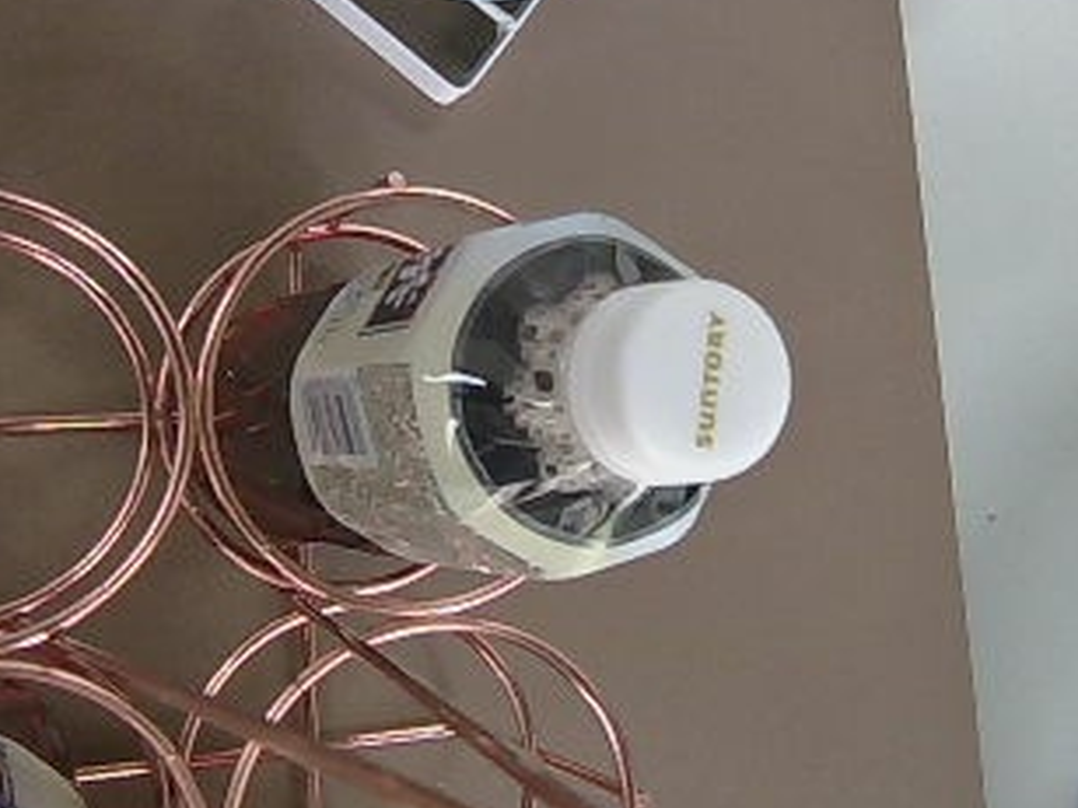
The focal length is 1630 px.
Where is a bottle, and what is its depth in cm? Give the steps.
Location: (523, 400)
Edges: (451, 249), (560, 574)
Apparent span = sqrt((560 - 451)^2 + (574 - 249)^2) = 343 px
Actual span: about 5.7 cm
Depth = focal length * actual span / apparent span = 1630 * 5.7 / 343 = 27.1 cm
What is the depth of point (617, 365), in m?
0.235
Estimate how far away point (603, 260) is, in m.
0.269
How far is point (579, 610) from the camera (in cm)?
45.7
